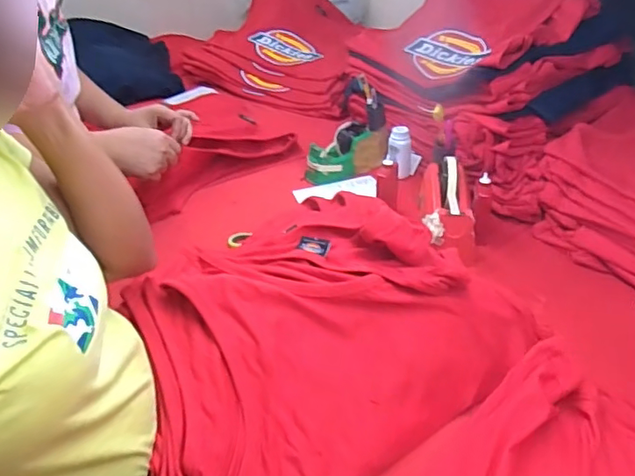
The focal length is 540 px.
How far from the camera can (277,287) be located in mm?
627

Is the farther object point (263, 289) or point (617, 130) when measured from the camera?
point (617, 130)

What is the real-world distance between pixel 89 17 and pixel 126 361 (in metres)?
1.397

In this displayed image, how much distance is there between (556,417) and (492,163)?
475 mm

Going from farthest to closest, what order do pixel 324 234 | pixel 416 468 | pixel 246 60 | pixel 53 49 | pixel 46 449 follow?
pixel 246 60
pixel 53 49
pixel 324 234
pixel 416 468
pixel 46 449

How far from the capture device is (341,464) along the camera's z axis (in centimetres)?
56.5

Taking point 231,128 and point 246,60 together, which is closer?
point 231,128

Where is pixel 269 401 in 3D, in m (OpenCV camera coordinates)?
(-0.049, 0.169, 0.576)

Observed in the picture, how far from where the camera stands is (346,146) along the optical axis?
1094 millimetres

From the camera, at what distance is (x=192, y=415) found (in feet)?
1.778

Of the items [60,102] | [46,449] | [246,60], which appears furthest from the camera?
[246,60]

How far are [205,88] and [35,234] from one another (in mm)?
1076

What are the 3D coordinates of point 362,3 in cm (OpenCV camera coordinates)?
(14.8, -76.9, 172.2)

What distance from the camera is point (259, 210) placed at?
1007mm

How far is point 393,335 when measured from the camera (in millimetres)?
625

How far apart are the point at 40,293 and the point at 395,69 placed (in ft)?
3.161

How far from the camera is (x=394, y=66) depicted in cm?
121.0

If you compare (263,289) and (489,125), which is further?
(489,125)

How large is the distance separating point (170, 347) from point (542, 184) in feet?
2.044

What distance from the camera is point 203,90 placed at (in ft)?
4.834

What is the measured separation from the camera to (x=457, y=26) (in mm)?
1180

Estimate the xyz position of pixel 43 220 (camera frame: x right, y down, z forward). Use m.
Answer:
(-0.249, -0.017, 0.507)

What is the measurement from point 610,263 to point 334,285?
0.459 m
